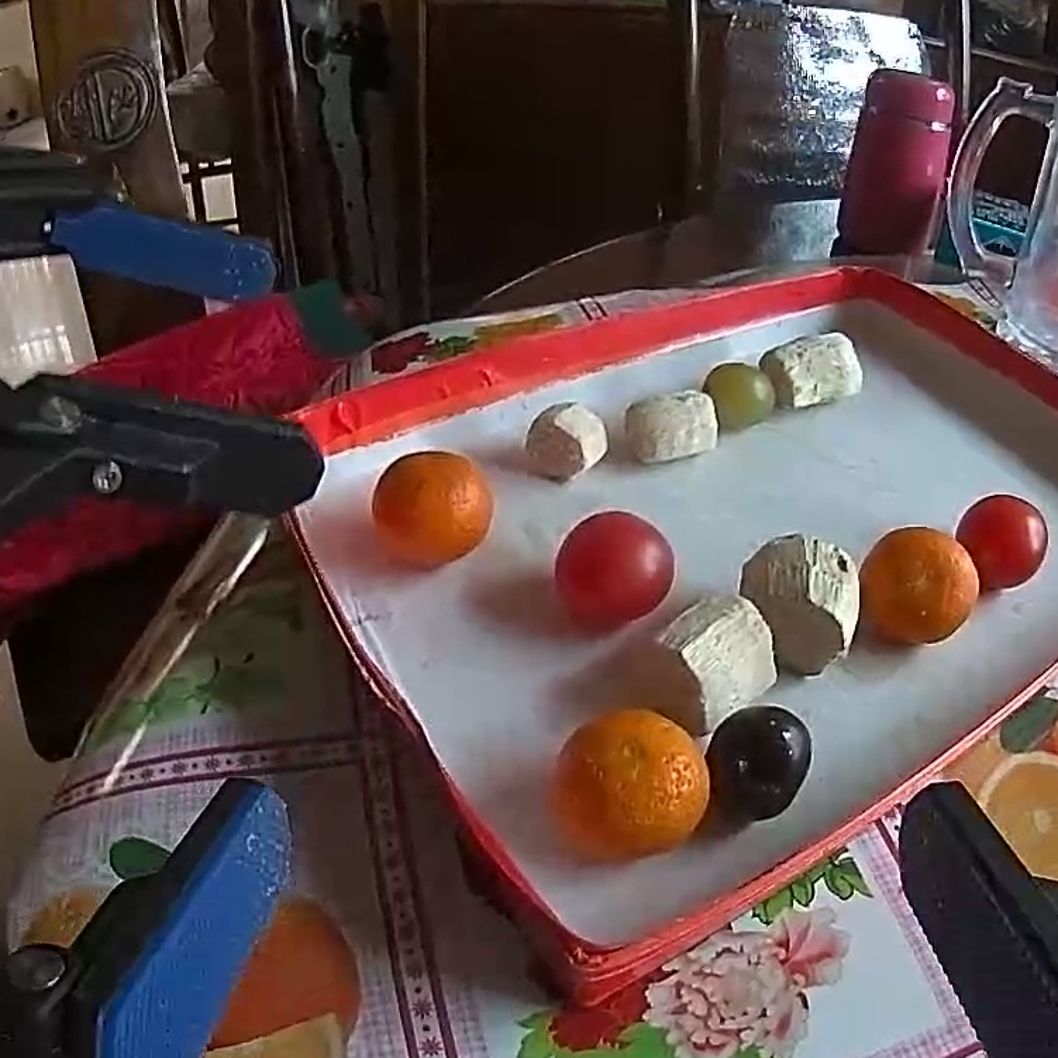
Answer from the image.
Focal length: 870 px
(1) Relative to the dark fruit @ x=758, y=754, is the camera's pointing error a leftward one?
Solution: yes
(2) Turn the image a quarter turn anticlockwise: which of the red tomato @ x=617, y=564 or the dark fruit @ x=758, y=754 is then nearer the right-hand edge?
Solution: the dark fruit
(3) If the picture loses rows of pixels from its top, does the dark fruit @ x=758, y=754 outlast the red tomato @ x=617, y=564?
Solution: yes
